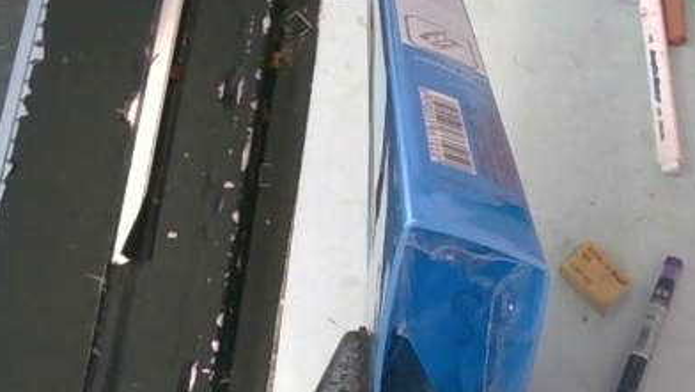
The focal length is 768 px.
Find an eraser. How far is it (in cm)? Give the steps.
Pixel: (594, 276)
Endpoints: (570, 251), (618, 299)
Span in the image = √((618 - 570)² + (299 - 251)²) = 68 px
True span ≈ 3.4 cm
Distance from the camera = focal length × true span / span in the image = 768 × 3.4 / 68 = 38.4 cm
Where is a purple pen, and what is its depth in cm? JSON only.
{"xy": [637, 353], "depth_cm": 39.6}
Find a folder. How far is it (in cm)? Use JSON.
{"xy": [443, 176], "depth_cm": 10.0}
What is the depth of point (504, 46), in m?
0.43
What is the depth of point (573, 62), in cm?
43.5
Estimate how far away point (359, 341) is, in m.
0.14
